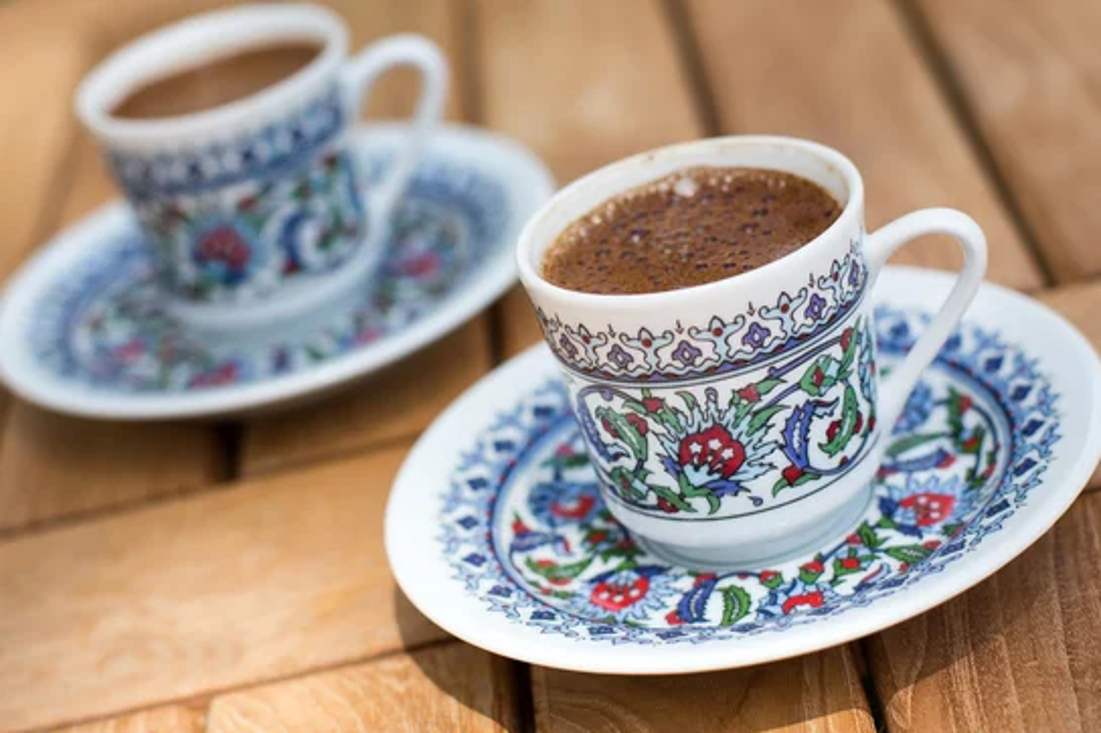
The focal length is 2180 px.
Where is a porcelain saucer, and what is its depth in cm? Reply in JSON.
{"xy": [654, 614], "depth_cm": 36.5}
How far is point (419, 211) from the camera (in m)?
0.54
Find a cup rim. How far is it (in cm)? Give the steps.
Pixel: (709, 286)
Edge pixels: (519, 270), (863, 181)
Apparent size = sqrt((863 - 519)^2 + (270 - 181)^2) = 355 px
True size: about 5.8 cm
Distance = focal length * true size / apparent size = 2180 * 5.8 / 355 = 35.6 cm
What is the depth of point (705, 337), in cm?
34.9
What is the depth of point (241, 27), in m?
0.53
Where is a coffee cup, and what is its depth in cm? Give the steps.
Pixel: (739, 367)
Edge pixels: (638, 537), (853, 165)
Apparent size = sqrt((853 - 638)^2 + (537 - 165)^2) = 430 px
True size: about 7.1 cm
Distance = focal length * true size / apparent size = 2180 * 7.1 / 430 = 36.0 cm
